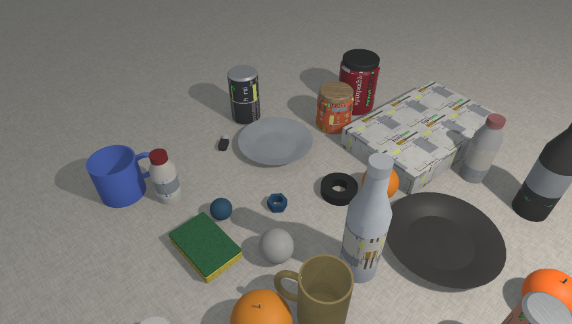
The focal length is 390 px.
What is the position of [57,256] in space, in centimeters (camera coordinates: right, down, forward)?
(-37.5, 15.6, 64.0)

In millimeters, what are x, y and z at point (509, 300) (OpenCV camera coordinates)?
(335, 207, 584)

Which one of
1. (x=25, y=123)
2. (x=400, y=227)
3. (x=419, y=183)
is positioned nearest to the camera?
(x=400, y=227)

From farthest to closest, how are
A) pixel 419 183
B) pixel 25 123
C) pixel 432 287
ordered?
pixel 25 123, pixel 419 183, pixel 432 287

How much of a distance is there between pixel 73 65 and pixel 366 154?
863mm

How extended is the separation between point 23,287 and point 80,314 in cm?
11.2

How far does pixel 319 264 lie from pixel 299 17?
1030mm

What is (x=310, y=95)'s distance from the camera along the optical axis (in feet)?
3.242

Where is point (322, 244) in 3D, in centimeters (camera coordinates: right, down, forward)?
(6.2, 13.9, 65.7)

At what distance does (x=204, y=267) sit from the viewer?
0.597 metres

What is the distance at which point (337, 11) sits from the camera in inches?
54.23

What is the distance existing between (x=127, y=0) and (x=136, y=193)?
3.422ft

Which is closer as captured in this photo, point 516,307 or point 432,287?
point 516,307

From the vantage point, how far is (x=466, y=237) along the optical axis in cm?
66.3

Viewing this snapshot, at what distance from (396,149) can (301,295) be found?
0.378m

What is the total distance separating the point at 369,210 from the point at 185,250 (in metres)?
0.302

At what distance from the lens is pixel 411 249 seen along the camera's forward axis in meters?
0.645

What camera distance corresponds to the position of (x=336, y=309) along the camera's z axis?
1.597 feet

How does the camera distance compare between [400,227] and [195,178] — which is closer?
[400,227]

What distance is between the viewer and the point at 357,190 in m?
0.723

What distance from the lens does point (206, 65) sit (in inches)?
43.26

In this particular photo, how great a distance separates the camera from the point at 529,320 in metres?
0.428
